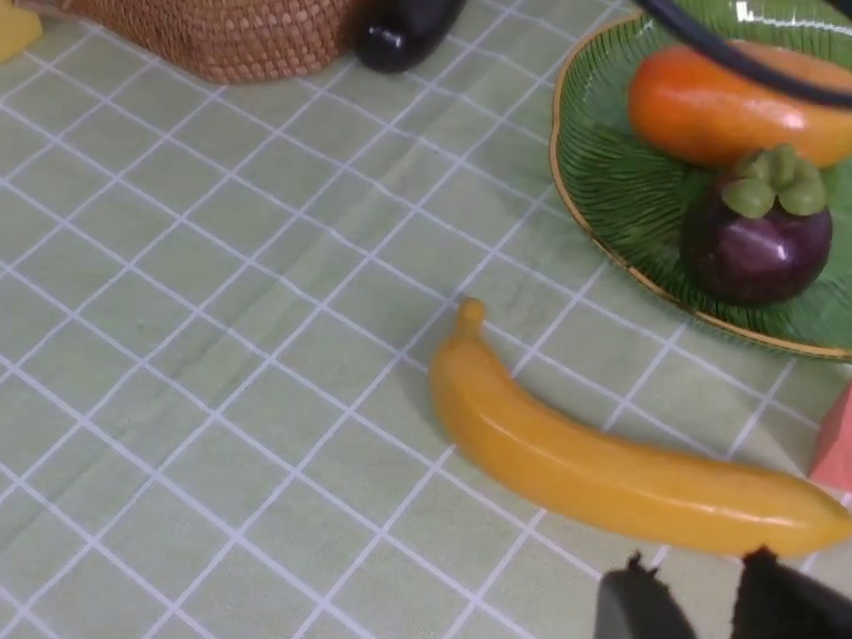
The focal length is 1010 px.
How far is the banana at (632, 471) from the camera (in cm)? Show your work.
True size ≈ 16.1 cm
Edges: (431, 361), (782, 553)
Apparent size = √((782 − 431)² + (553 − 361)²) = 400 px
Distance = focal length × true size / apparent size = 1010 × 16.1 / 400 = 40.7 cm
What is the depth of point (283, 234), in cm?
52.6
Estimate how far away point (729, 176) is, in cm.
45.1
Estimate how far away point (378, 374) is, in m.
0.477
